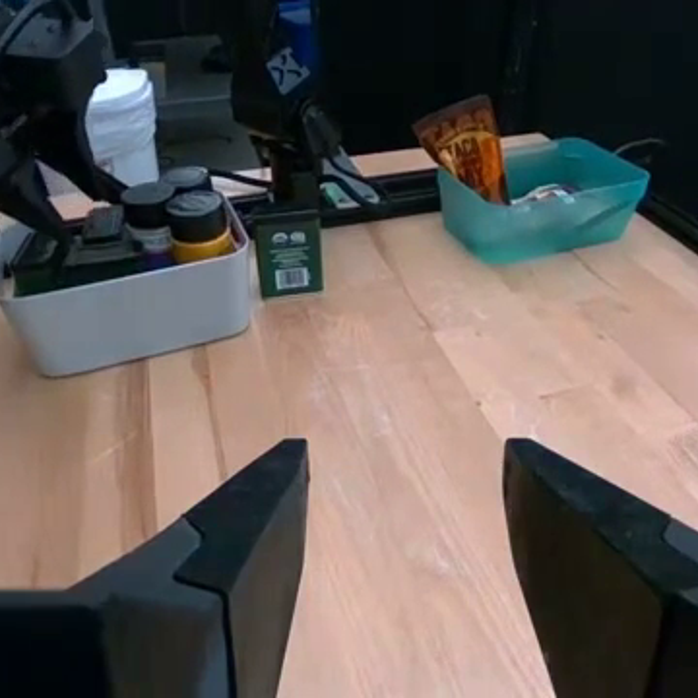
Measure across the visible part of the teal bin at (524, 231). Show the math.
Real span ≈ 20.4 cm
Edge pixels: (444, 221), (648, 176)
Span in pixels = √((648 − 444)² + (221 − 176)²) = 209 px
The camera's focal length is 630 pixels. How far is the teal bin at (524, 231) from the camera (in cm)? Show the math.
Distance from the camera = focal length × real span / span in pixels = 630 × 20.4 / 209 = 61.5 cm
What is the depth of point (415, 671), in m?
0.314
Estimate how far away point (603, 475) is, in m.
0.409
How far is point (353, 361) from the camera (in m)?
0.506
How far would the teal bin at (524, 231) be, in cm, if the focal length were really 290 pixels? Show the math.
Distance from the camera = focal length × real span / span in pixels = 290 × 20.4 / 209 = 28.3 cm
